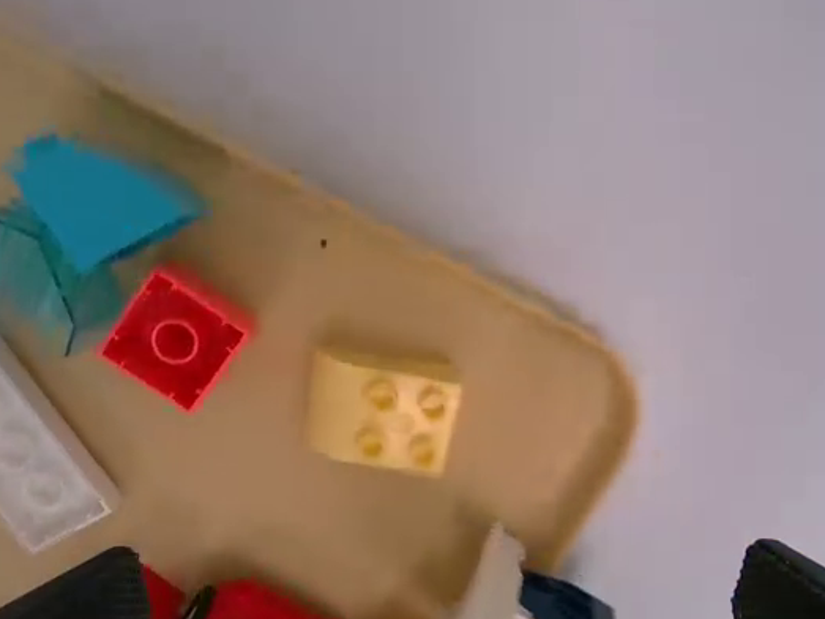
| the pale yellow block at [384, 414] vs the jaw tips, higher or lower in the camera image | Higher |
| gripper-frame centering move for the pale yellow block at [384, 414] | Left: 19mm, down: 32mm |
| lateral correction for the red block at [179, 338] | Left |
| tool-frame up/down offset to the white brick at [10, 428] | Down: 35mm |
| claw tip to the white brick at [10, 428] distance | 173mm |
